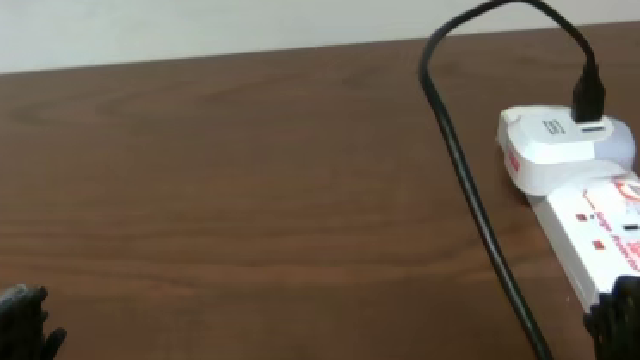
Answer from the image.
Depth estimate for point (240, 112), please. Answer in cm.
About 50.5 cm
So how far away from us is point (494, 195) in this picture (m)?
About 0.373 m
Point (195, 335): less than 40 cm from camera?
Yes
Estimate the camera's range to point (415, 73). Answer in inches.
About 20.7 in
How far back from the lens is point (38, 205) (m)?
About 0.424 m
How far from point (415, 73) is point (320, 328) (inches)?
About 11.8 in
